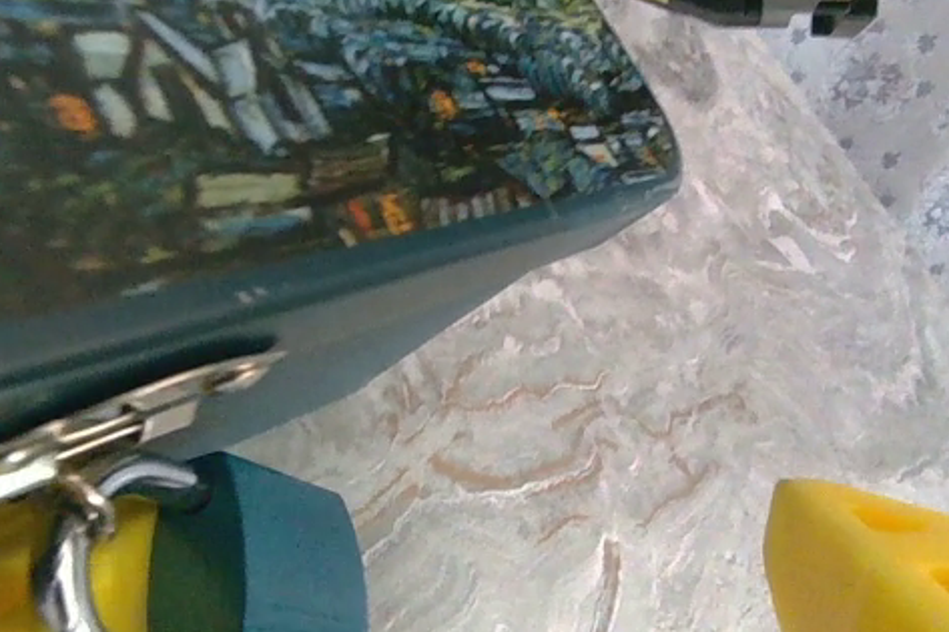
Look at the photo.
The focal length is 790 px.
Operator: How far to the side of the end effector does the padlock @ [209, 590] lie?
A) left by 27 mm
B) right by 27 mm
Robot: A)
